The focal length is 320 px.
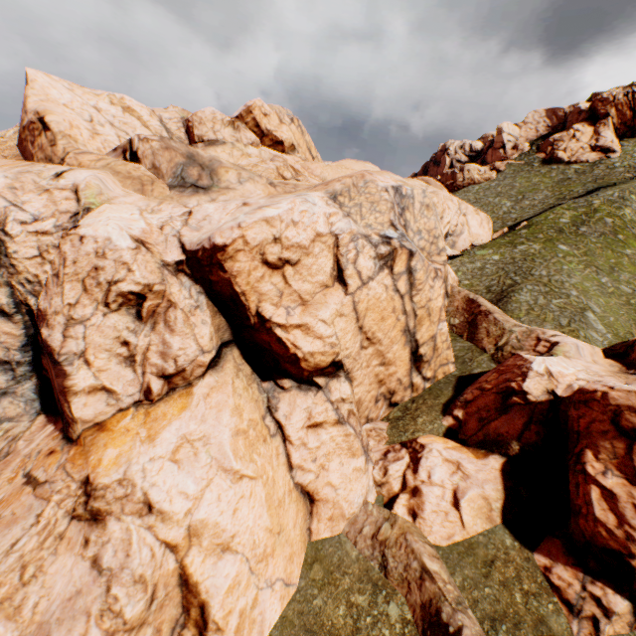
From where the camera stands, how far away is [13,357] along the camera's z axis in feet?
58.4

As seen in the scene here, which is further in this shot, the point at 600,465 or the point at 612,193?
the point at 612,193

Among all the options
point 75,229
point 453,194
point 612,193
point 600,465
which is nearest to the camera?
point 600,465

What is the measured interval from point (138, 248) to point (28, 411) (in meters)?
12.1

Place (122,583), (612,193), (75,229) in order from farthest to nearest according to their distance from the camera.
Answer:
(612,193) → (75,229) → (122,583)

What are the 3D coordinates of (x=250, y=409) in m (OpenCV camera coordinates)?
(-3.44, 4.72, 16.33)

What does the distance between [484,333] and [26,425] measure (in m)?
32.1

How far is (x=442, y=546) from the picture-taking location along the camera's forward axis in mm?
14453

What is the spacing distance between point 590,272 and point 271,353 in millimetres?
34340

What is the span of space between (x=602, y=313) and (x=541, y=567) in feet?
78.2

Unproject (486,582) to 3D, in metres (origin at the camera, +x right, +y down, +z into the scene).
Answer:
(6.89, 10.83, 13.00)

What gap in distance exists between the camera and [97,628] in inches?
391

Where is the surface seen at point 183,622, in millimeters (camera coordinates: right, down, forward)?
(-4833, 10933, 11414)

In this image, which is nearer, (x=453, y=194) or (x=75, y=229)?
(x=75, y=229)

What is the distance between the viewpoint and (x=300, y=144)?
41.6 m

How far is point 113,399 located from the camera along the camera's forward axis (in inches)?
589

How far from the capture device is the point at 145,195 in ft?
72.1

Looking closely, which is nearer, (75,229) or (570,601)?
(570,601)

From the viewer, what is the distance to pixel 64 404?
14500 millimetres

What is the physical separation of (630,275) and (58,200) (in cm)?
4930

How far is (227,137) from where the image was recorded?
112 feet

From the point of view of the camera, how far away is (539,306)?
28.7 metres

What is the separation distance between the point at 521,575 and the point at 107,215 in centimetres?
2538
